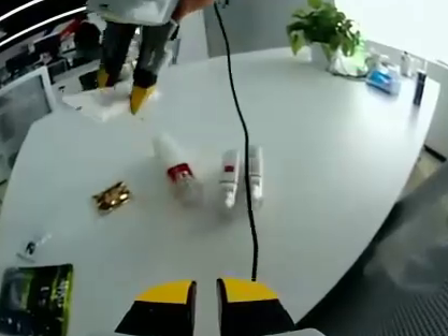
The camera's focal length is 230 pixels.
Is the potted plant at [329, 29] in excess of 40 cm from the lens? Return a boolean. true
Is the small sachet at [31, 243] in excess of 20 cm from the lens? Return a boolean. true
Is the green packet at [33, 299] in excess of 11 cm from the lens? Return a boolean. true
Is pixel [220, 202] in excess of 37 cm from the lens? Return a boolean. false
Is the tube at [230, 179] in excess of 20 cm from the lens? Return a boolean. true
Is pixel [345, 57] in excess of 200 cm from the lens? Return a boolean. false
